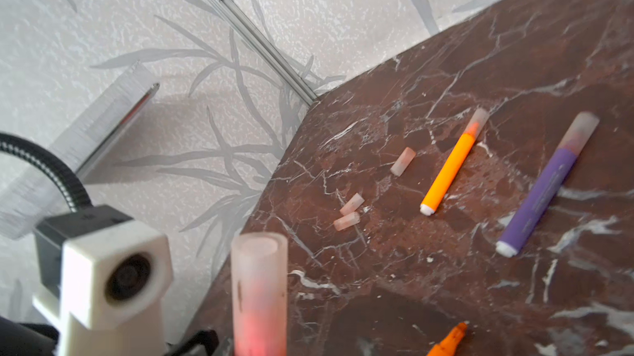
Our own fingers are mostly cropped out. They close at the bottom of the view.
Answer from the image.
fingertip distance (the orange pen at (479, 119)) (centimeters) = 34
tool tip to the pink pen at (266, 291) (centimeters) = 4
fingertip-to-pen cap at (581, 129) distance (centimeters) = 30
fingertips to the purple pen at (520, 227) along approach axis (centimeters) = 13
L/R of the purple pen at (520, 227) w.r.t. gripper = right
